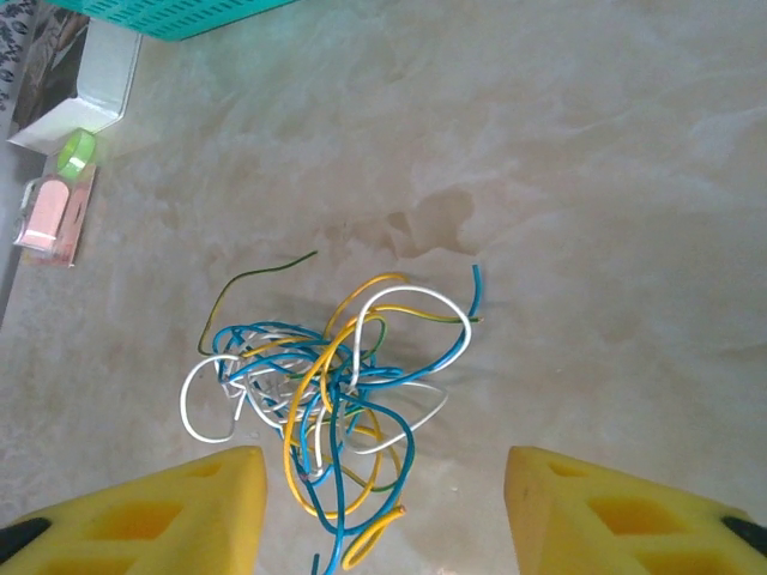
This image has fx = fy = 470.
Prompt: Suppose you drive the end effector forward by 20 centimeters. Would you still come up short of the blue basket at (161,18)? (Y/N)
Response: Y

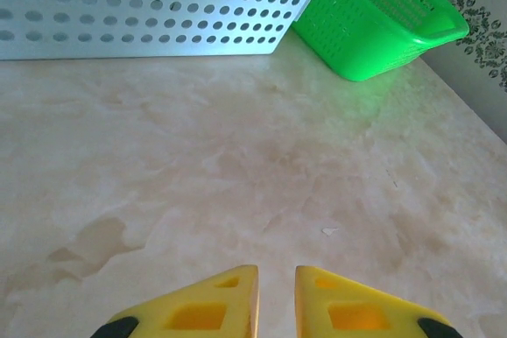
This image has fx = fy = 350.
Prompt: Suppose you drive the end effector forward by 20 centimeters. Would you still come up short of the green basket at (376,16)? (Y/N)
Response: Y

